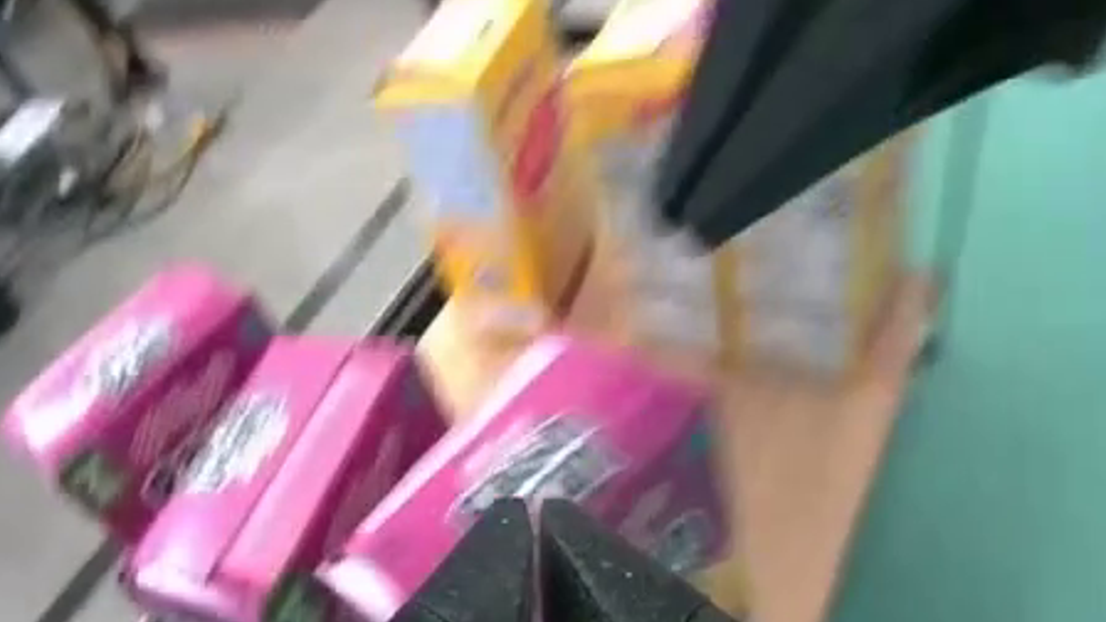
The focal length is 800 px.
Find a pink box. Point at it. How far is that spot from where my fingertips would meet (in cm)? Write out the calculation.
Where the fingertips would meet: at (535, 532), depth ≈ 11.0 cm
Pink box: at (112, 418), depth ≈ 20.2 cm
Ahead = object depth - fingertip depth = 20.2 - 11.0 = 9.2 cm
Right of the fingertips ≈ -9.9 cm
Down from the fingertips ≈ -1.3 cm
Straight-line distance = √(ahead² + right² + down²) = √(9.2² + (-9.9)² + (-1.3)²) = 13.6 cm
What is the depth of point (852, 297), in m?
0.253
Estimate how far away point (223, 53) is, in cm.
330.4
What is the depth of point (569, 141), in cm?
32.2
